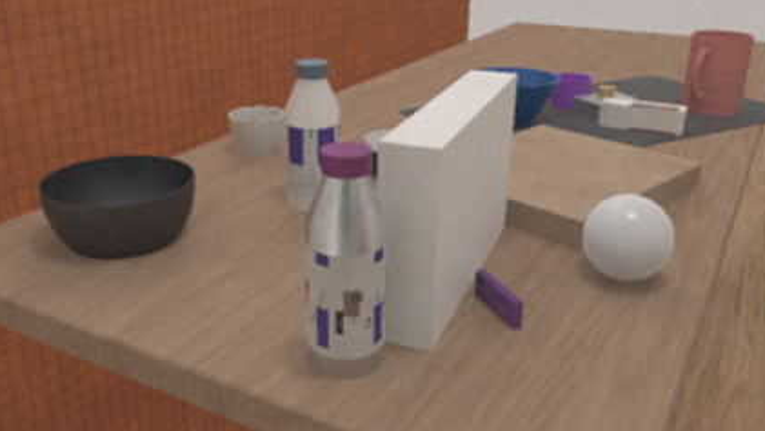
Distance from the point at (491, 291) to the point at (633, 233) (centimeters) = 11.5
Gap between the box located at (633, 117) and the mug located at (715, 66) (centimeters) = 7.1
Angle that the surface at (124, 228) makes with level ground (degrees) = 78
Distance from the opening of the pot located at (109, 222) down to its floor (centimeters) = 5.0
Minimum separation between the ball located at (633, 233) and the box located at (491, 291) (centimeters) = 8.6
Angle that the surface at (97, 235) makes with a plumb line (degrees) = 16
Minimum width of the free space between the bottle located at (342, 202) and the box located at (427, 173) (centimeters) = 0.5
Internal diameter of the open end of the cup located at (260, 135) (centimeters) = 6.0
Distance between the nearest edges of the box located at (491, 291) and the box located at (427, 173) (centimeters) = 0.7
